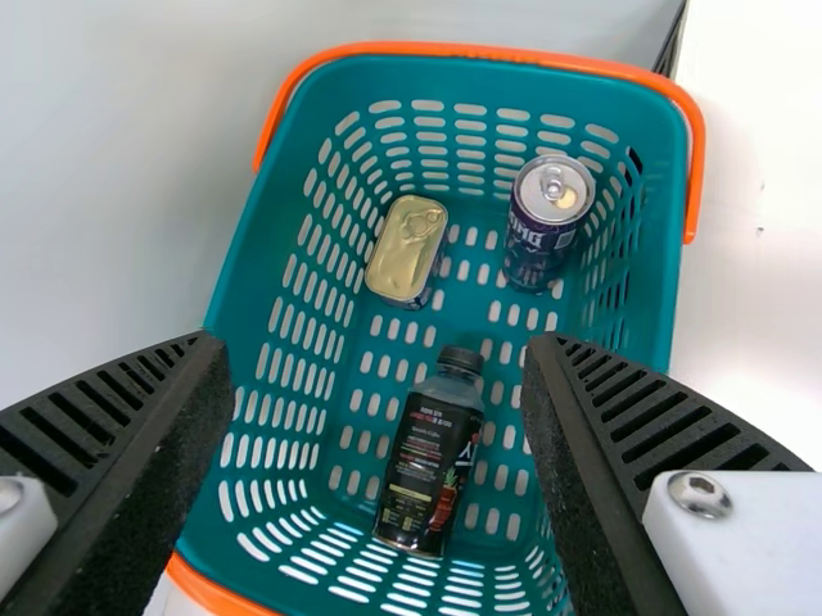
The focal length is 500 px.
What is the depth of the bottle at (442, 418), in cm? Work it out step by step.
Real size ≈ 16.1 cm
Edges: (404, 548), (464, 349)
Size in pixels = √((464 − 404)² + (548 − 349)²) = 208 px
Depth = focal length × real size / size in pixels = 500 × 16.1 / 208 = 38.7 cm
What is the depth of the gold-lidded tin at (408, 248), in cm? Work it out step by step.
Real size ≈ 10.7 cm
Edges: (391, 303), (425, 198)
Size in pixels = √((425 − 391)² + (303 − 198)²) = 110 px
Depth = focal length × real size / size in pixels = 500 × 10.7 / 110 = 48.6 cm
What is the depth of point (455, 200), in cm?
51.3
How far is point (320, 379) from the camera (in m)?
0.436
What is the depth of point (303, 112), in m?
0.351
